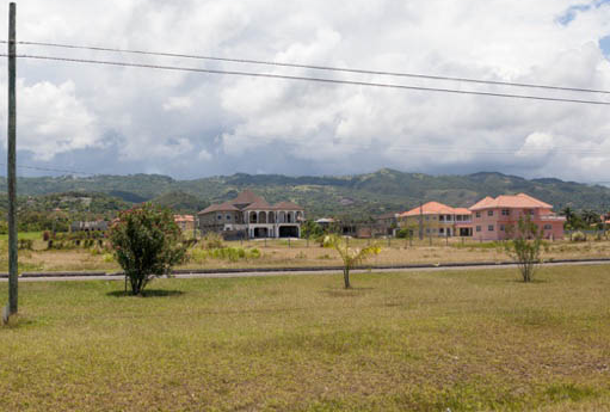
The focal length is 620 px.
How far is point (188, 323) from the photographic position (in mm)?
17091

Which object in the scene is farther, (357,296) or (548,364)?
(357,296)

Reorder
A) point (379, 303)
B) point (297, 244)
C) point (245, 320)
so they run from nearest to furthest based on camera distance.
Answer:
1. point (245, 320)
2. point (379, 303)
3. point (297, 244)

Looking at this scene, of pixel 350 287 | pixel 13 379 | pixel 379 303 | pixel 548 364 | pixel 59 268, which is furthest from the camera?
pixel 59 268

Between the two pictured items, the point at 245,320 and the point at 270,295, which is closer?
the point at 245,320

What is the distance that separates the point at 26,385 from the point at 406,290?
1809cm

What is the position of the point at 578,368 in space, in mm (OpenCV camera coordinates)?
(5631, 3370, 13816)

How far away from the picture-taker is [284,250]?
57.3 metres

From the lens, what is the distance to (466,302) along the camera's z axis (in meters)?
21.8

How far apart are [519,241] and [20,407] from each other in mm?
27016

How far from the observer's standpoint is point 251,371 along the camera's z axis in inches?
476

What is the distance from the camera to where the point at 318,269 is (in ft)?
116

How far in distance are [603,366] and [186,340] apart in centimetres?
896

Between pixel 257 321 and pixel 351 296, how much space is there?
742 cm

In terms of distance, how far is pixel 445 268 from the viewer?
3750 cm

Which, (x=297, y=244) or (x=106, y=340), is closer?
(x=106, y=340)

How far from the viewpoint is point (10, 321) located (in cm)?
1584

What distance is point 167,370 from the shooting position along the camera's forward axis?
11822 mm

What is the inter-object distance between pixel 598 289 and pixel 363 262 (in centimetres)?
1273

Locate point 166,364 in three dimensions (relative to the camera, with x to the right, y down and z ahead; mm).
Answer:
(-2735, 3124, 12172)

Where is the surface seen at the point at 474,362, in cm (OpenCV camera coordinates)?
(349, 326, 1361)

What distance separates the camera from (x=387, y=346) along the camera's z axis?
14.3 meters

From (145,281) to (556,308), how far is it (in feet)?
48.3
